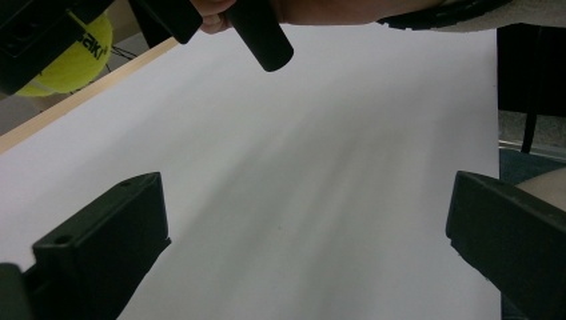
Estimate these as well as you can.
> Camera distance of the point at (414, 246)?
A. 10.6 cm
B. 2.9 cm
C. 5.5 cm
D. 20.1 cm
D
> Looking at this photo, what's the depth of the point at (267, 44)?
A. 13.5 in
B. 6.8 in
B
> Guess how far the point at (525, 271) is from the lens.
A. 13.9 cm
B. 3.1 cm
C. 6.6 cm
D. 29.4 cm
C
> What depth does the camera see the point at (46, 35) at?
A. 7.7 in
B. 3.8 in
B
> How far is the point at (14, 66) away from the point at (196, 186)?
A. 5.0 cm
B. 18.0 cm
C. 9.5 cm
B
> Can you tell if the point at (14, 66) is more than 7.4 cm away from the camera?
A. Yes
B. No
A
